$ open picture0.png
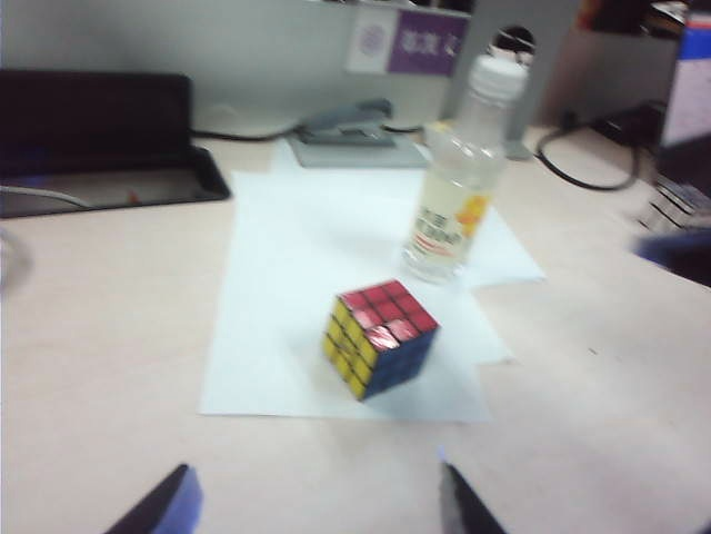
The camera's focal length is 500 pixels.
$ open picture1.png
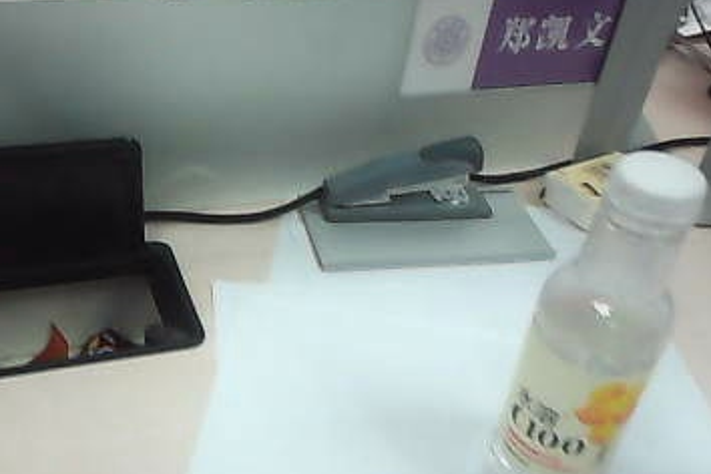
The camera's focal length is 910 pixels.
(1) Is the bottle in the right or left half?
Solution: Right
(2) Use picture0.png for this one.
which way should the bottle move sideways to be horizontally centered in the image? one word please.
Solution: Left
